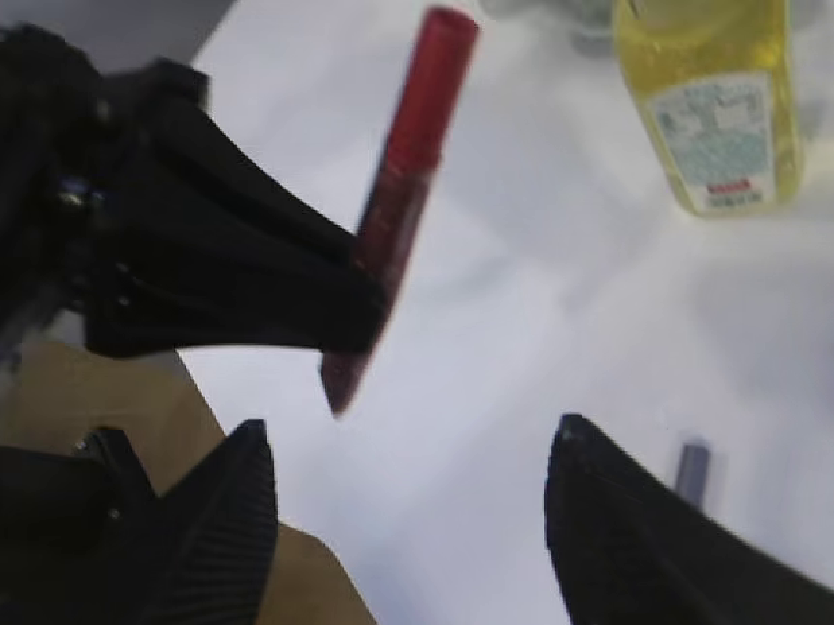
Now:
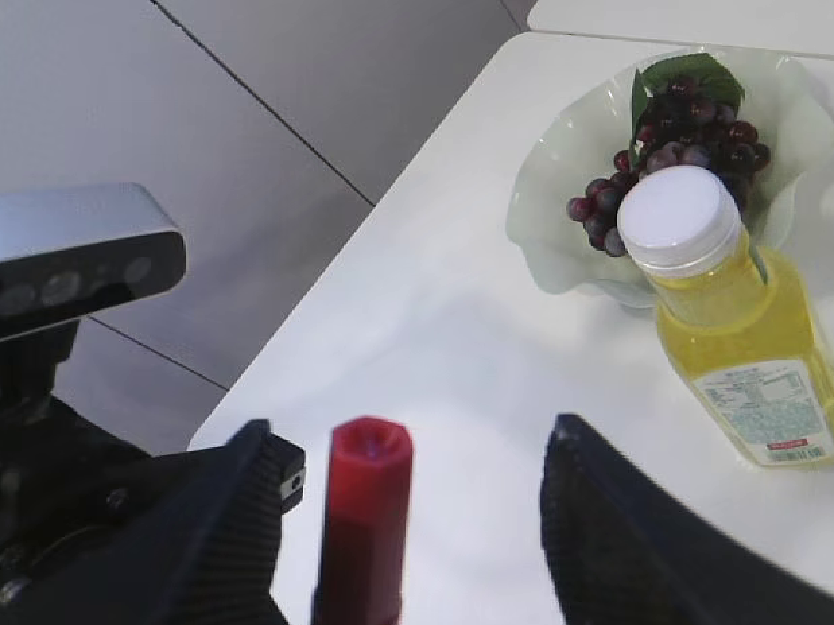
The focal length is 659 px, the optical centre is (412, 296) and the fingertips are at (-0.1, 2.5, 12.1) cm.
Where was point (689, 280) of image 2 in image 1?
out of view
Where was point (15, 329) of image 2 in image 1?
out of view
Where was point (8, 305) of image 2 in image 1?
out of view
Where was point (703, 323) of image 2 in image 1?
[670, 23]
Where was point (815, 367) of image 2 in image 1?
[779, 90]
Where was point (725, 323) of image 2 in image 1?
[695, 23]
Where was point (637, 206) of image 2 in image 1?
out of view
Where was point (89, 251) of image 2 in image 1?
out of view
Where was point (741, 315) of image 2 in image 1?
[715, 13]
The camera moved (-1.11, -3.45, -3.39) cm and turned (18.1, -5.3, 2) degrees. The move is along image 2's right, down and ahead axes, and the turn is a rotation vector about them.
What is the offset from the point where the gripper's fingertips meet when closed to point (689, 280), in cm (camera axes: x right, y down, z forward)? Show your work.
In image 1: out of view, so can't triangulate
Depth by eye ~ 25.4 cm
Right of the camera = (x - centre x) * depth / focal length = (689 - 412) * 25.4 / 659 = 10.7 cm
Down from the camera = (y - centre y) * depth / focal length = (280 - 296) * 25.4 / 659 = -0.6 cm
From the fingertips = (right, down, depth) - fingertips = (10.7, -0.6, 25.4) - (-0.1, 2.5, 12.1) = (10.8, -3.1, 13.3) cm
Between the fingers? no
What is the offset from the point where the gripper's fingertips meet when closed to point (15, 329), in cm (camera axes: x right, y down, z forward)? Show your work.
In image 1: out of view, so can't triangulate
Depth by eye ~ 17.2 cm
Right of the camera = (x - centre x) * depth / focal length = (15 - 412) * 17.2 / 659 = -10.4 cm
Down from the camera = (y - centre y) * depth / focal length = (329 - 296) * 17.2 / 659 = 0.9 cm
From the fingertips = (right, down, depth) - fingertips = (-10.4, 0.9, 17.2) - (-0.1, 2.5, 12.1) = (-10.3, -1.6, 5.1) cm
Between the fingers? no
